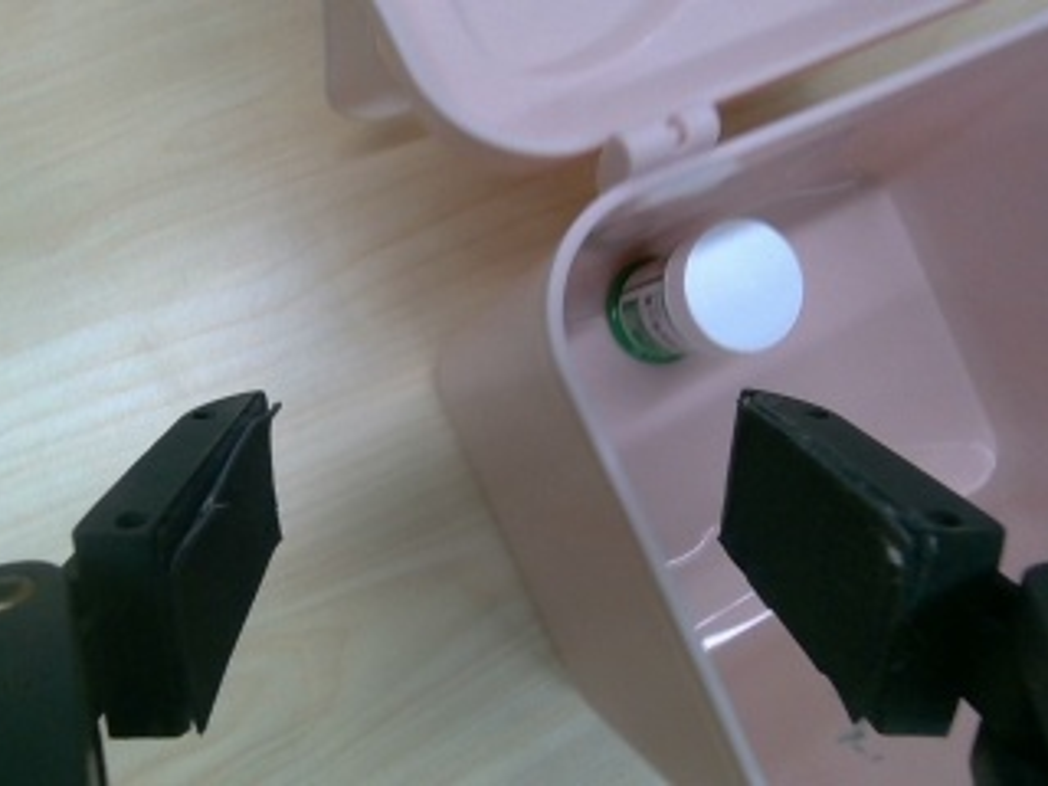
Ignore everything else; how wide is the small bottle at column 709, row 302?
3.4 centimeters

For this photo, is the lid at column 532, row 76 or the small bottle at column 709, row 302 closer to the camera?
the lid

How long would the small bottle at column 709, row 302 be if I held it up to a ruler?
6.4 centimeters

